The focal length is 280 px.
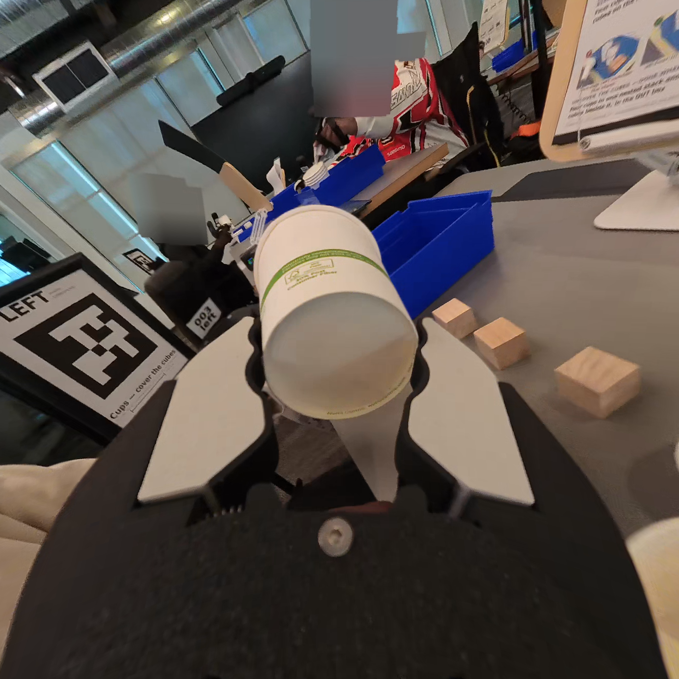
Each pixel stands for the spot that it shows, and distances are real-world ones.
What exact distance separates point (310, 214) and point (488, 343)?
26.0 cm

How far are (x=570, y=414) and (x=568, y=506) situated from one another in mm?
271

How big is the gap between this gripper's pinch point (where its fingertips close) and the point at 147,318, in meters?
0.63

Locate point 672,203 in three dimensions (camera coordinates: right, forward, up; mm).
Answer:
(444, 379, 181)

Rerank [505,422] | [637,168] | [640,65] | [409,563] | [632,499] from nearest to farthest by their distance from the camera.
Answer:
[409,563] < [505,422] < [632,499] < [640,65] < [637,168]

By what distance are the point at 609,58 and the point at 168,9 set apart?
493.0 cm

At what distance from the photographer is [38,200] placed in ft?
12.44

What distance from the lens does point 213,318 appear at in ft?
1.06

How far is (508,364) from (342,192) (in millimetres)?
863

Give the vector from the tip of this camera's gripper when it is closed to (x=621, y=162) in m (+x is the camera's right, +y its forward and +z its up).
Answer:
(0.506, 0.367, 0.307)

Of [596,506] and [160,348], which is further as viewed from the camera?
[160,348]

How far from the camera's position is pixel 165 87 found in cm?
393.4

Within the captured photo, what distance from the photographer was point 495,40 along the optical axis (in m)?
2.57

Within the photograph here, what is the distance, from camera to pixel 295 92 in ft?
11.26

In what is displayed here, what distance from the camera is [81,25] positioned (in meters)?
3.12

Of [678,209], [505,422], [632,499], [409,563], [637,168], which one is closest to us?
[409,563]

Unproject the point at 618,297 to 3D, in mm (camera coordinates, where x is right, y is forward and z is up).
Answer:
(319, 326, 48)

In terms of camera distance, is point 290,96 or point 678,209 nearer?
point 678,209

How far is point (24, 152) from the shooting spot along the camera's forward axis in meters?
3.58

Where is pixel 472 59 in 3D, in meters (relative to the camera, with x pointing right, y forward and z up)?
(0.573, 1.230, 1.207)

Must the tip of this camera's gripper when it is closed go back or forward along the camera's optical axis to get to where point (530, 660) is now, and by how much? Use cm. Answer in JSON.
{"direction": "back", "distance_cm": 10.6}

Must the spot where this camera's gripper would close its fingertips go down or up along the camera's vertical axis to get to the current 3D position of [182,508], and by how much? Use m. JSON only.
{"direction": "down", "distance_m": 0.043}

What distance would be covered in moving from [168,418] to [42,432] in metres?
3.85

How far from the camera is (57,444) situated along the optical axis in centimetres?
253.8

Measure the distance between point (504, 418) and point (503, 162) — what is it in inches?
122.02

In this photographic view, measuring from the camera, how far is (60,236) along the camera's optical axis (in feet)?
13.01

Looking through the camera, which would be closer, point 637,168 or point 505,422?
point 505,422
